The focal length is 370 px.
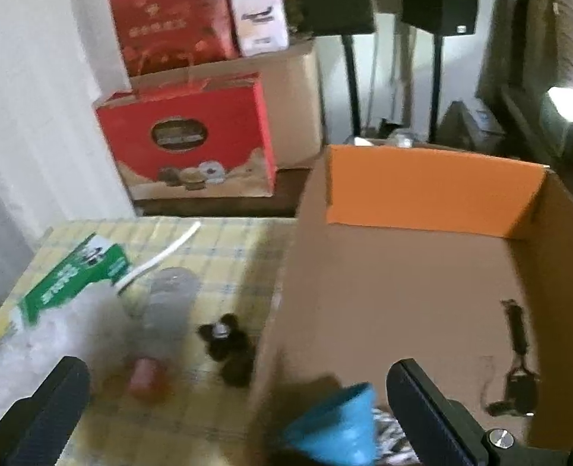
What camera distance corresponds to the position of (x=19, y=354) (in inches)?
8.16

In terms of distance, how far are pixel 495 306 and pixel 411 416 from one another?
259 millimetres

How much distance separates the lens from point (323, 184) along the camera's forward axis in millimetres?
348

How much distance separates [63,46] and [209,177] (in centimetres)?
38.1

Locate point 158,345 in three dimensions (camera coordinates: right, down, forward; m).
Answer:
(-0.101, 0.090, 0.270)

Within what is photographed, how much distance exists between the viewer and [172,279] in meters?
0.314

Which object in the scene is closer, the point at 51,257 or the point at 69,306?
the point at 69,306

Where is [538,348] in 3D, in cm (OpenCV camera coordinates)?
(22.6, 9.4, 25.4)

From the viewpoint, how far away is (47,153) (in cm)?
45.3

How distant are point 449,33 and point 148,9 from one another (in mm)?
640

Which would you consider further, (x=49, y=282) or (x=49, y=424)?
(x=49, y=282)

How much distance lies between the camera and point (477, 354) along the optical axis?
0.262m

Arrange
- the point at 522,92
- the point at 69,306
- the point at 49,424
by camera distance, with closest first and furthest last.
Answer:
the point at 49,424 < the point at 69,306 < the point at 522,92

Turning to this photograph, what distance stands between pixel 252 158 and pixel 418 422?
63.2 centimetres

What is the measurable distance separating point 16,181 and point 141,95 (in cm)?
32.1

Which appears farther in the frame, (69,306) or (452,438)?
(69,306)

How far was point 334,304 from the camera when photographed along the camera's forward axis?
315 millimetres

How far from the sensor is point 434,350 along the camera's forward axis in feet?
0.888

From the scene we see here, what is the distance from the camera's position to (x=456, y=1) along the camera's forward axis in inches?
25.04

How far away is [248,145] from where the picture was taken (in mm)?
660

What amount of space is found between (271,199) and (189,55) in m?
0.331

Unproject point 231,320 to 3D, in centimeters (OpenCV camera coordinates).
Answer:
(-4.6, 7.4, 30.4)

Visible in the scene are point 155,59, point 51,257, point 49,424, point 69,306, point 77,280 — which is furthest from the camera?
point 155,59
